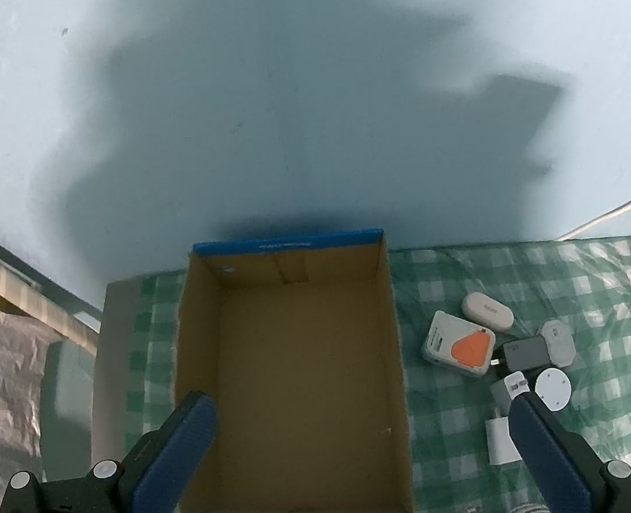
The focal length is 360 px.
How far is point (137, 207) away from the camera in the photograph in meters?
0.402

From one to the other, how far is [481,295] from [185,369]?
0.382 metres

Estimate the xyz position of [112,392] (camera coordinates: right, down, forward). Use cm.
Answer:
(-30.6, 19.0, 44.1)

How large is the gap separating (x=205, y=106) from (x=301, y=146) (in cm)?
10.4

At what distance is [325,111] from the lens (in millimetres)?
311

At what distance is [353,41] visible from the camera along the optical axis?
0.250 meters

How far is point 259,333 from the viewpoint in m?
0.467

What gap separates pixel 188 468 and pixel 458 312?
438 millimetres

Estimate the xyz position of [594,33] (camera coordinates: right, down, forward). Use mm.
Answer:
(241, -216, 204)

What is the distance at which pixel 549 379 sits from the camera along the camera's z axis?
0.370 m

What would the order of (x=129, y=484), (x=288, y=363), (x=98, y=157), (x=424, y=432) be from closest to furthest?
(x=129, y=484) < (x=98, y=157) < (x=424, y=432) < (x=288, y=363)

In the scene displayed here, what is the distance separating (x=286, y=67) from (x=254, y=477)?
43.6cm

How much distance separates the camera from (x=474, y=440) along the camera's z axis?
368mm

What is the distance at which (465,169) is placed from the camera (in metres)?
0.374

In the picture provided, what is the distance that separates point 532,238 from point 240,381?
0.487 m

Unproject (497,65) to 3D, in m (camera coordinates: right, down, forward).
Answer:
(0.155, -0.177, 0.258)

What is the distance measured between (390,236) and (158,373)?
377mm

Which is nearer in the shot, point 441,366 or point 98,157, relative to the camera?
point 98,157

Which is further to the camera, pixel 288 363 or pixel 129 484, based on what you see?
pixel 288 363

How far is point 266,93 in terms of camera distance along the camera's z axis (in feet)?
0.953

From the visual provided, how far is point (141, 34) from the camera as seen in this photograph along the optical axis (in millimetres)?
223

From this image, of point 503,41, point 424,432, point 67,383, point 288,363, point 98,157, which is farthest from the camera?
point 67,383
